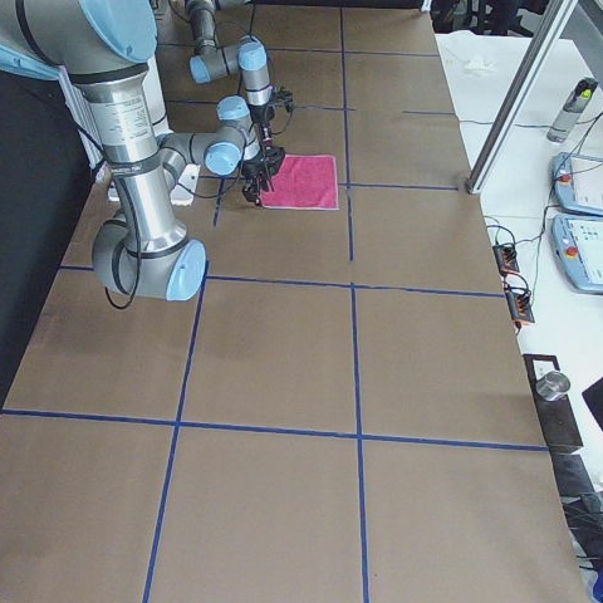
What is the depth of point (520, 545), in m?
0.88
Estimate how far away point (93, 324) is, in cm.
116.7
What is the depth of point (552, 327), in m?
1.28
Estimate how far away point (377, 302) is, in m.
1.21
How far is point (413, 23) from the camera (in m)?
2.07
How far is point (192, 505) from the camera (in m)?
0.93
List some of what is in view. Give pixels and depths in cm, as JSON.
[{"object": "crumpled white tissue", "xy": [479, 63], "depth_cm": 203.8}, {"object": "grey water bottle", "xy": [579, 97], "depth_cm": 162.6}, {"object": "black box under cup", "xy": [559, 427], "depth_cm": 105.2}, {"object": "small metal cup", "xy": [552, 386], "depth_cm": 107.7}, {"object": "aluminium frame post", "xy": [558, 19], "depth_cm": 101.3}]
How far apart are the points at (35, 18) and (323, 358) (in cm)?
84.8
